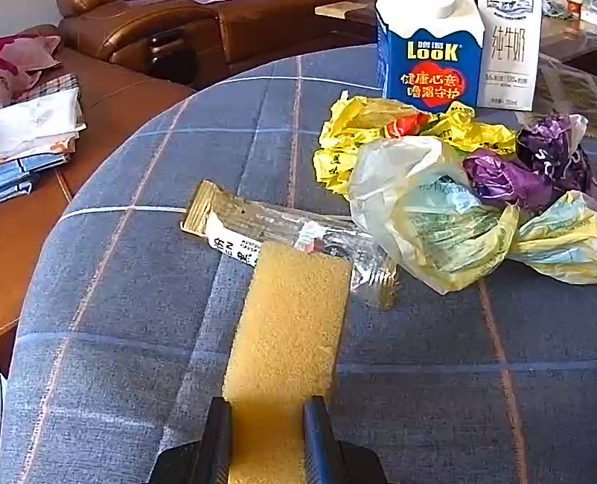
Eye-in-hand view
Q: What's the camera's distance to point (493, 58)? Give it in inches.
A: 12.6 in.
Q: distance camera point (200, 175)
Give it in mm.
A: 271 mm.
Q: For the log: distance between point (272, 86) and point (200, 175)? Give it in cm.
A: 13.4 cm.
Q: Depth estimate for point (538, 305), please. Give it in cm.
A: 19.0 cm.
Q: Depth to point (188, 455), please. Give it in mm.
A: 89 mm.
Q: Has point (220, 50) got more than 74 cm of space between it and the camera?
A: Yes.
